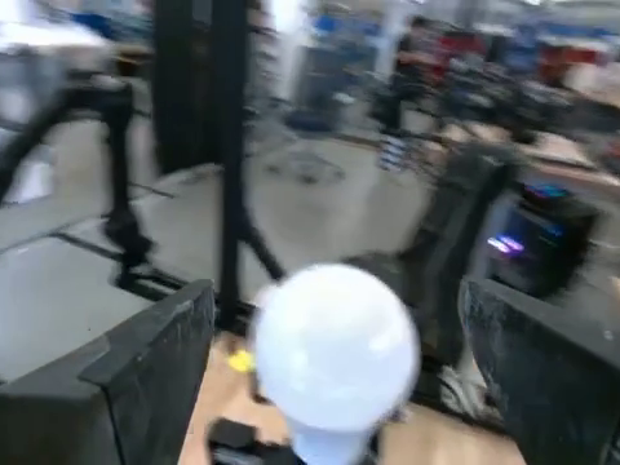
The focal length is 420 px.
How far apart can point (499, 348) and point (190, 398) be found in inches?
2.63

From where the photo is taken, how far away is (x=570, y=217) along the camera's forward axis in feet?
7.55

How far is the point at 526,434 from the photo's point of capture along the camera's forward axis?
82mm

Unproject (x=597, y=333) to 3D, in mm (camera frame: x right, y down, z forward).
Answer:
(50, 17, 73)

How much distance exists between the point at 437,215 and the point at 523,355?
37.4 centimetres

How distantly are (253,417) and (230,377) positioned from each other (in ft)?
0.29

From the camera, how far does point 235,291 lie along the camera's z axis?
2.448 feet

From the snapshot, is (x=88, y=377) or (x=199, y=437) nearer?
(x=88, y=377)

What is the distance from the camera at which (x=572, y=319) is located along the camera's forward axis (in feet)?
0.26

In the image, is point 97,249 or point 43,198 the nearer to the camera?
point 97,249

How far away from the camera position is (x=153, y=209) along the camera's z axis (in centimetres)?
295.7

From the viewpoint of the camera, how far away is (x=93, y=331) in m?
1.82

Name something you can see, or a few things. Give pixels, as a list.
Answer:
- globe (336,348)

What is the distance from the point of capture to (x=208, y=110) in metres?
3.48

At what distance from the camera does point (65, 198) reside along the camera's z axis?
3.02 meters

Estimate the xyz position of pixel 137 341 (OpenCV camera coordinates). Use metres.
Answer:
(-0.030, 0.019, 0.071)

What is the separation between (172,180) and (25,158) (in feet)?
10.01

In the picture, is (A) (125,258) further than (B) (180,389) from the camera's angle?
Yes
